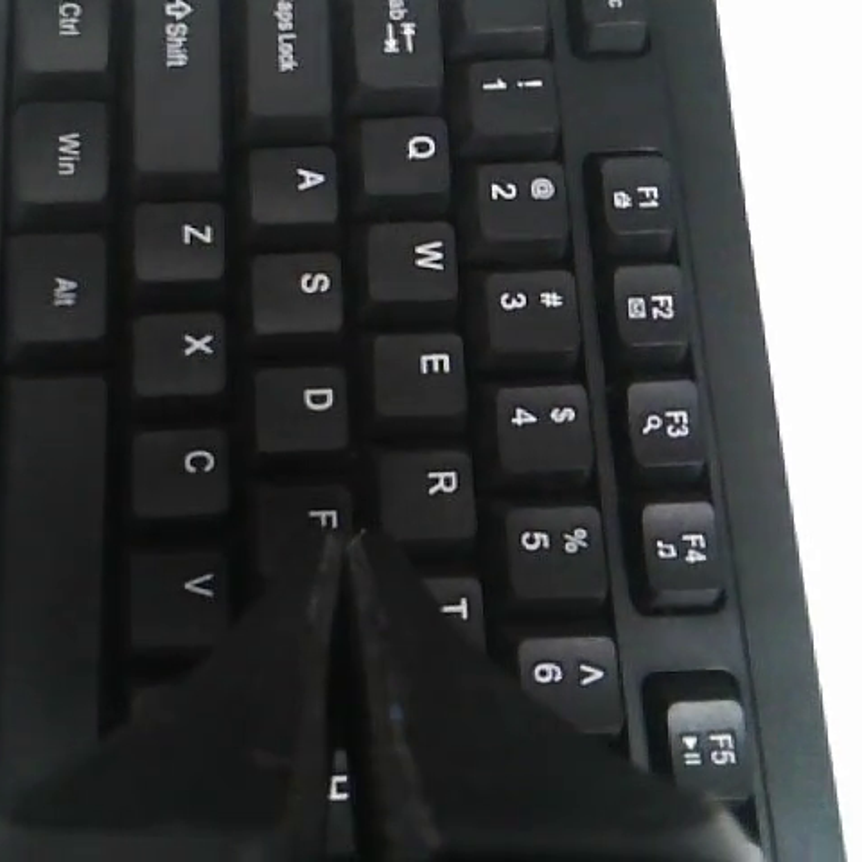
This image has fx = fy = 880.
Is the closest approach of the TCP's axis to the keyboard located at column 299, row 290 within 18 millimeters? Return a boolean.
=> False
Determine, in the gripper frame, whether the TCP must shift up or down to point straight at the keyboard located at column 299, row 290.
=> up
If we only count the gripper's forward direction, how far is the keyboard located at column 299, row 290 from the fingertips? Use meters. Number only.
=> 0.041
